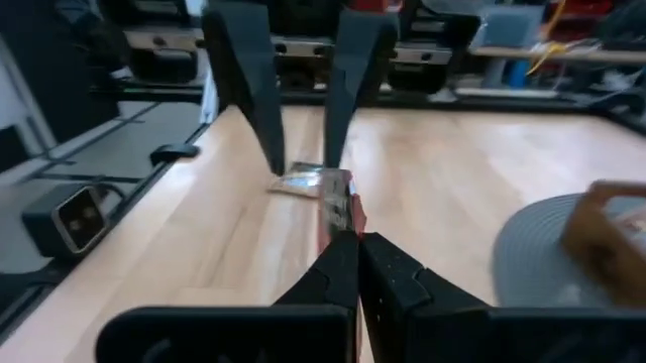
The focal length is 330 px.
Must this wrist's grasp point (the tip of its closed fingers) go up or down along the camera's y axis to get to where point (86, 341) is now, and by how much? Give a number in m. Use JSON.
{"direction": "down", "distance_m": 0.078}

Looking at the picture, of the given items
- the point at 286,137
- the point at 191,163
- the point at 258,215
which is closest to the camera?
the point at 258,215

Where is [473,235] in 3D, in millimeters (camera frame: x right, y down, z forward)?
(136, 47, 302)

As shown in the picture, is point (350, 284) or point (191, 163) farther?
point (191, 163)

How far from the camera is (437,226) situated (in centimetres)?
31.4

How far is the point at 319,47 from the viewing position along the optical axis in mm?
165

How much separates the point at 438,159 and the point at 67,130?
8.590ft

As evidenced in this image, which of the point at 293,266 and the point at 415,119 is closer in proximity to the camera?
the point at 293,266

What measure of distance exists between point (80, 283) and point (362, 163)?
0.309 meters

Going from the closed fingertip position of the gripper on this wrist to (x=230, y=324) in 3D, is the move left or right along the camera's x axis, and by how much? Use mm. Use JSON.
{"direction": "left", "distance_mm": 21}

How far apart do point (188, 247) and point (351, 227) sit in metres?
0.211

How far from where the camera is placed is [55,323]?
0.696 feet

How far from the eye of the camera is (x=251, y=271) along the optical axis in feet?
0.839

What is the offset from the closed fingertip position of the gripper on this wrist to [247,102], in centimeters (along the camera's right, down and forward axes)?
(-4.3, -5.2, 2.7)

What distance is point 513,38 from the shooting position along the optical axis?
6.030ft

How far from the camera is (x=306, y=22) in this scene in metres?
0.162

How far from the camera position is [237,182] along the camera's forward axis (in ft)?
1.237

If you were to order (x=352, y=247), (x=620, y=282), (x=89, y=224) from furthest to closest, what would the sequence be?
(x=89, y=224), (x=620, y=282), (x=352, y=247)

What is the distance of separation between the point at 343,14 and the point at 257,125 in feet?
0.219

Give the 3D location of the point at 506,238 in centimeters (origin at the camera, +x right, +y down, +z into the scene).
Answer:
(16.4, 5.0, 29.9)

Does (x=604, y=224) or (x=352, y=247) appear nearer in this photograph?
(x=352, y=247)

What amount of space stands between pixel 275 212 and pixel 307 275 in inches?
10.21

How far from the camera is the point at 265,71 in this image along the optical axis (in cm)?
13.9

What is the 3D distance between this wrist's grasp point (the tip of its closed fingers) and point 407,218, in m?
0.226

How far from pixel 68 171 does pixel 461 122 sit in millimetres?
2253

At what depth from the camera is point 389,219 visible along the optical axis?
322mm

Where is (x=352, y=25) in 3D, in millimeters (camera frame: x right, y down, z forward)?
(12, -72, 150)
